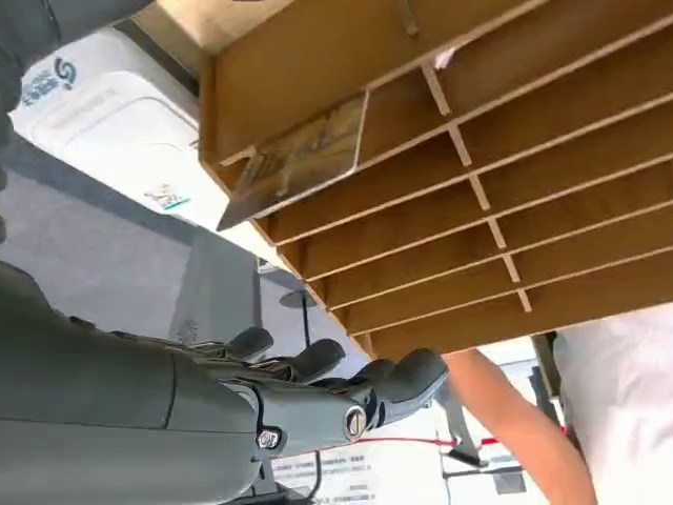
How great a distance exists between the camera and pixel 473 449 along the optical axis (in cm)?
326.1

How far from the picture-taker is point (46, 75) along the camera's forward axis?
19.3 centimetres

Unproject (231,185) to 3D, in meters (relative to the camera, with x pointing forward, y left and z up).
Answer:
(0.207, 0.048, 0.031)

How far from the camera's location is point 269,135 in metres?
0.19

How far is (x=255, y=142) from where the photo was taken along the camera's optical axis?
0.631 ft

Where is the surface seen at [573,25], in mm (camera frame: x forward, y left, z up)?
(167, -85, 81)

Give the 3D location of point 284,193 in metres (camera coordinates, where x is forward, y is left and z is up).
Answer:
(0.143, 0.017, 0.019)

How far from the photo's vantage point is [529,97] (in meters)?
0.19

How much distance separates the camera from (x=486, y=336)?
0.26 metres

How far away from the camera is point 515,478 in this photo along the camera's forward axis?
534.4 centimetres

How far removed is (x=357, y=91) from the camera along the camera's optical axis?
0.17 meters

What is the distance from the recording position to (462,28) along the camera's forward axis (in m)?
0.16
